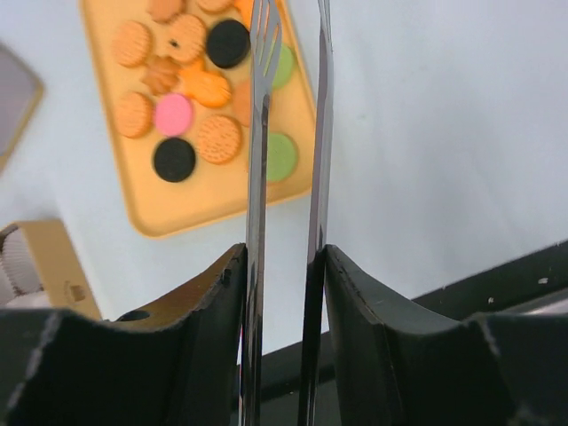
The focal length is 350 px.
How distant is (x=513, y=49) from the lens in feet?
0.89

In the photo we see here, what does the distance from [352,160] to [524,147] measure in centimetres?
13.4

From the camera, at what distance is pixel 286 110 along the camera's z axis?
322mm

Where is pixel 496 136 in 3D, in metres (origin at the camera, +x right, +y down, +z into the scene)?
(0.167, -0.063, 0.275)

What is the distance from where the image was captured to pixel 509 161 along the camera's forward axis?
0.27 meters

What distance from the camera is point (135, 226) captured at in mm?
359

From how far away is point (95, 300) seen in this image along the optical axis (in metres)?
0.39

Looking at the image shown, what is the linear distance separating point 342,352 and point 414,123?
0.24 metres

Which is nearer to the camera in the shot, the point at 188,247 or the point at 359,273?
the point at 359,273

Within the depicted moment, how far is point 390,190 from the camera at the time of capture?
299 mm

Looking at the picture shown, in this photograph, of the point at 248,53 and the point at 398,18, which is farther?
the point at 248,53

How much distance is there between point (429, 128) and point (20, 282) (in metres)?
0.46

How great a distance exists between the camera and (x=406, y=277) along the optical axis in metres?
0.30

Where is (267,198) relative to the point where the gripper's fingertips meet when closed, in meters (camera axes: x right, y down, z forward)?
(-0.018, -0.033, 0.178)

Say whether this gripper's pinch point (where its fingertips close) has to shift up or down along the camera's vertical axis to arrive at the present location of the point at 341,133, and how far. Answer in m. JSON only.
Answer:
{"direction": "up", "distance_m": 0.090}

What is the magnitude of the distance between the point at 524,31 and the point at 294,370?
347mm

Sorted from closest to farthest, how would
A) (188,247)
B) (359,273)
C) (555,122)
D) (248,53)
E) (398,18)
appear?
1. (359,273)
2. (555,122)
3. (398,18)
4. (248,53)
5. (188,247)

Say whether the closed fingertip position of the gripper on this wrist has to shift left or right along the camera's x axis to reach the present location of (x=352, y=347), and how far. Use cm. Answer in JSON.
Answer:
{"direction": "right", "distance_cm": 1.7}

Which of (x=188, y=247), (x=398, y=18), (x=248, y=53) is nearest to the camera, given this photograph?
(x=398, y=18)

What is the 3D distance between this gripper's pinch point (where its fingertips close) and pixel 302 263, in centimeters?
17.6

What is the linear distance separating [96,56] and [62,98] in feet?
0.24

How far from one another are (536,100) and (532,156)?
43 mm

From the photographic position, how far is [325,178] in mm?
314

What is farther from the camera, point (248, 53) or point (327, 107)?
point (248, 53)

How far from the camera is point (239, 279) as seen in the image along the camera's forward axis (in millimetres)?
120

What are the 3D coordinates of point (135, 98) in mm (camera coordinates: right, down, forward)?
(-158, -120, 356)

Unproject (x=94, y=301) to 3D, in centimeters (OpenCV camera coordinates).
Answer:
(-22.1, 9.8, 39.4)
